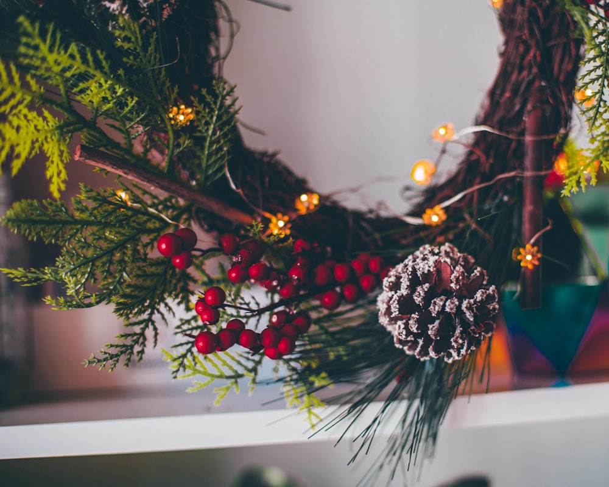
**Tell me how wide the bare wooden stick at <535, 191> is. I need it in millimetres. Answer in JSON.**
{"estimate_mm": 9}

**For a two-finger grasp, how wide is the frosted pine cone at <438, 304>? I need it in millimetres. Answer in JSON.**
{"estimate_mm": 52}

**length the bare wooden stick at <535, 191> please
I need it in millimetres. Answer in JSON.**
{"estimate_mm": 112}

